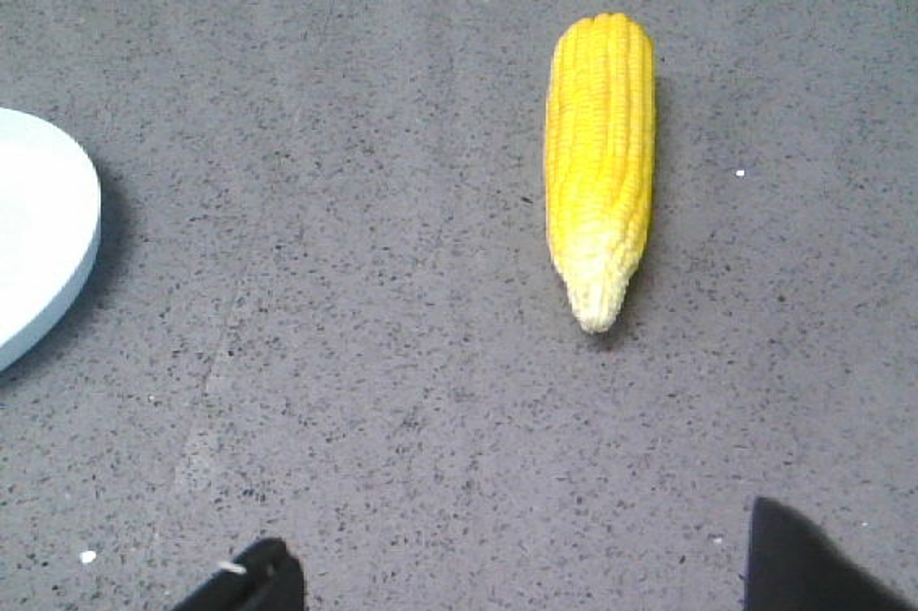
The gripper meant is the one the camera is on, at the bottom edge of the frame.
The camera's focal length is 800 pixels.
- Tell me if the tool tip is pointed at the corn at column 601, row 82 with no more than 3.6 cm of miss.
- Nope
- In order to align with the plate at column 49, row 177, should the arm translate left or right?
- Left
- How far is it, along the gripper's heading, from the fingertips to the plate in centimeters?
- Around 28.2 cm
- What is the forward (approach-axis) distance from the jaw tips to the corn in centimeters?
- Around 28.8 cm
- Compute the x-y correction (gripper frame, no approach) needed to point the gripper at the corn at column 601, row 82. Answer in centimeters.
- Right: 3.4 cm; up: 6.6 cm
